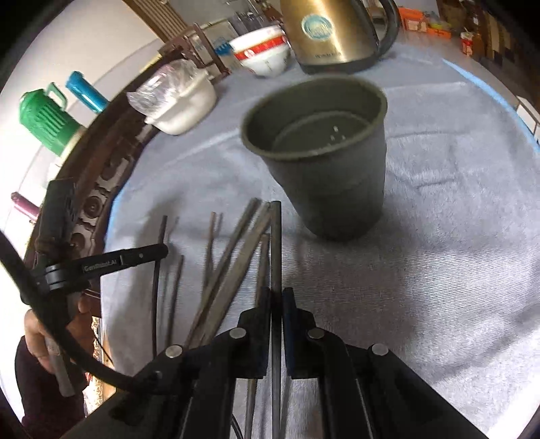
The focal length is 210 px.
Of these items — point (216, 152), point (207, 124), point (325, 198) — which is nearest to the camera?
point (325, 198)

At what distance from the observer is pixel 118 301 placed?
264mm

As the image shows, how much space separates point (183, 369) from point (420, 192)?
201 mm

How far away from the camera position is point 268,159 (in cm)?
9.0

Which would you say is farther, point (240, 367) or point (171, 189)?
point (171, 189)

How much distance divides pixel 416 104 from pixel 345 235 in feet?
0.718

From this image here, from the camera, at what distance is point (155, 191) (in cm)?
33.2

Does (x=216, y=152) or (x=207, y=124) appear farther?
(x=207, y=124)

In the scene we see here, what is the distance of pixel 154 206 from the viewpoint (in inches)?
12.27

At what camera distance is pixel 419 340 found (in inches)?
4.14

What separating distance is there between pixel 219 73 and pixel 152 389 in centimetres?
165.9

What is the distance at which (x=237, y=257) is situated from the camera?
19.1cm

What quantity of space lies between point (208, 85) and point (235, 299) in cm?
43.8

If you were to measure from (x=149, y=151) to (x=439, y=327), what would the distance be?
66.0 centimetres

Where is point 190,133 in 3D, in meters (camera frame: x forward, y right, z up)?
(0.376, -0.176, 0.222)

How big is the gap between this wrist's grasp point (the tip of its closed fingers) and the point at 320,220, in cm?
5.7

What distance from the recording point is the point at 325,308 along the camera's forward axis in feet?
0.475

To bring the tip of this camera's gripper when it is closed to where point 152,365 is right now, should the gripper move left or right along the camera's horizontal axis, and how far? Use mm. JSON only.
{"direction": "left", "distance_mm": 46}

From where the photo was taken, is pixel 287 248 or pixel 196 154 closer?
pixel 287 248

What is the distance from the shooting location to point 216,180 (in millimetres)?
259

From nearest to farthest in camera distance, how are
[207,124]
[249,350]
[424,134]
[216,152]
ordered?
1. [249,350]
2. [424,134]
3. [216,152]
4. [207,124]

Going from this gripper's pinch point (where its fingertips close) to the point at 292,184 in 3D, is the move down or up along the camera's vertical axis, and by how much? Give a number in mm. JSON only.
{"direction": "up", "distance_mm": 64}

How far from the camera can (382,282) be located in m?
0.134

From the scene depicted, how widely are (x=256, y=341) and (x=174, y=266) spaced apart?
0.624ft

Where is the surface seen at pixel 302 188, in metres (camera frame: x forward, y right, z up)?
(0.104, 0.015, 0.025)

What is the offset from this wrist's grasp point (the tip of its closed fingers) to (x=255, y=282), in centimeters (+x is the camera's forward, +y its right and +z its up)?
(4.8, -1.7, -0.2)

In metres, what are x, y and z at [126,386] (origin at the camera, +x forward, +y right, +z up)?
(0.043, -0.050, -0.051)
